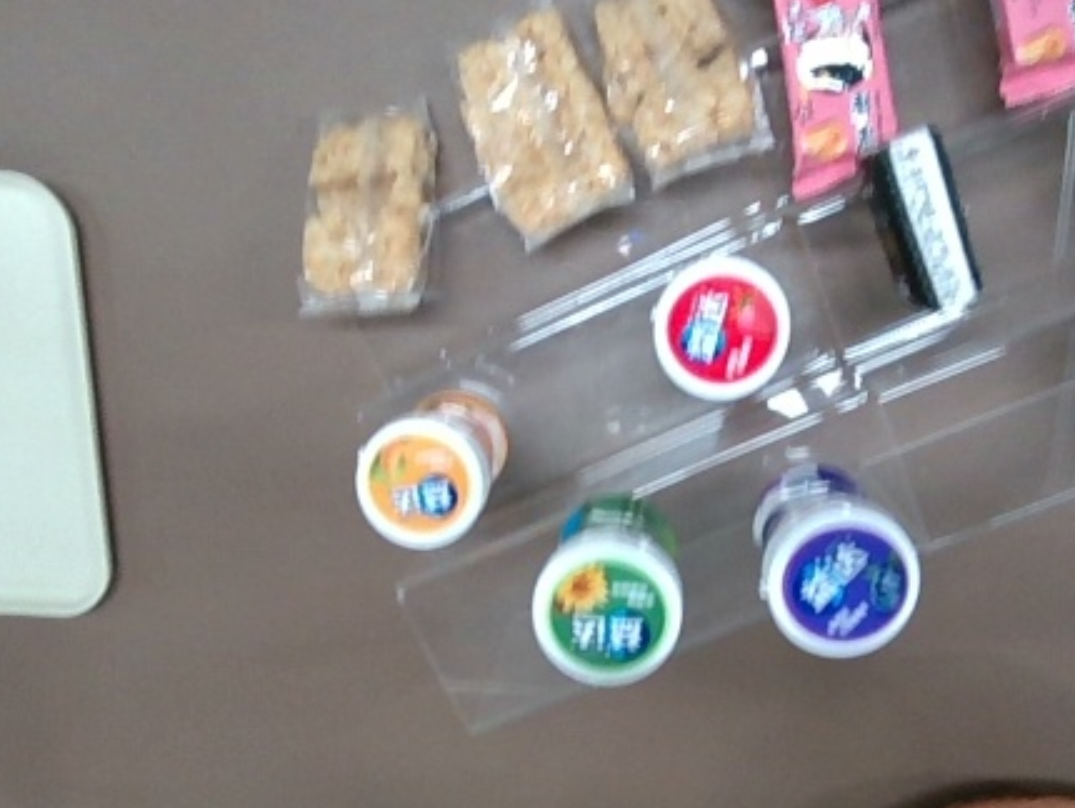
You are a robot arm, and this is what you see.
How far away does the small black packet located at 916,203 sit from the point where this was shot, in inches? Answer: ~15.6 inches
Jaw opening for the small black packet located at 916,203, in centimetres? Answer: ~3.3 centimetres
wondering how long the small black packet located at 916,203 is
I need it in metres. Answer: ~0.072 metres
